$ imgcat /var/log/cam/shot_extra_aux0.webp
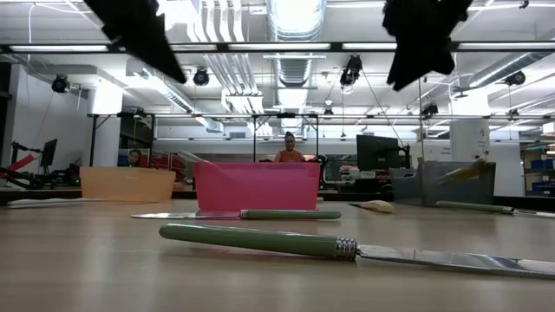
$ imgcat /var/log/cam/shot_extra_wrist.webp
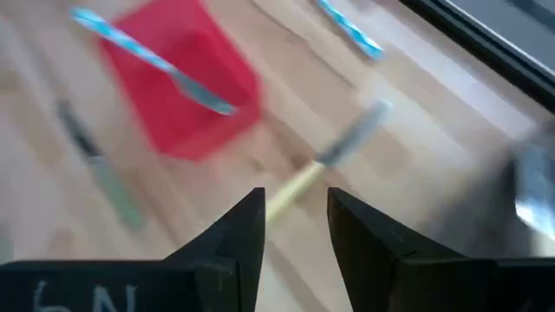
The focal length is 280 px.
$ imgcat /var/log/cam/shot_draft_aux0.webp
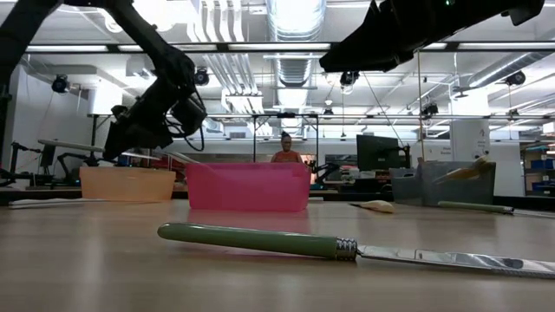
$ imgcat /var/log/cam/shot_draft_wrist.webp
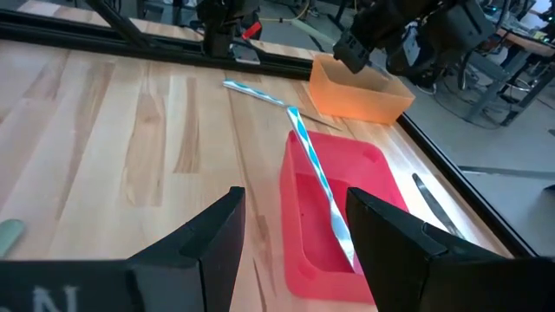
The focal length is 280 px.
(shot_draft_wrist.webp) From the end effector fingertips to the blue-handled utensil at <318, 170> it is 21.5 centimeters.
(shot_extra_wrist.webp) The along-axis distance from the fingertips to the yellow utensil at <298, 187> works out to 17.5 centimeters.
